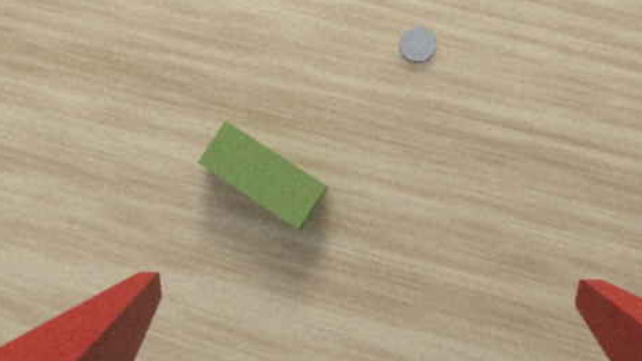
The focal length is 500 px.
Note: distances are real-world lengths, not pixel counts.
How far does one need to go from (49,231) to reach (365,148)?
168 millimetres

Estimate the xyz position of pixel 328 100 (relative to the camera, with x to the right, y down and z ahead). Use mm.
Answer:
(4, -40, 252)

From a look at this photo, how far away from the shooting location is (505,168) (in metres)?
0.242

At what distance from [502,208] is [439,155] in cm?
3.8

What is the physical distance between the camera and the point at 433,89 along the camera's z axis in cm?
24.9

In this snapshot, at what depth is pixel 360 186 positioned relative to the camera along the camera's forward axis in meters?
0.246

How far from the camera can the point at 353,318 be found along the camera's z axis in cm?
23.9

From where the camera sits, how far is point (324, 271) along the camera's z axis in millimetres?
242

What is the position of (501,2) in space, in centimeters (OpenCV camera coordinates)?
(8.9, -8.7, 25.1)

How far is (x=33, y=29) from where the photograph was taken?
26.9 cm

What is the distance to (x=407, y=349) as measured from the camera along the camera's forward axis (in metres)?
0.235

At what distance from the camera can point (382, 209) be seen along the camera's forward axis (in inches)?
9.60
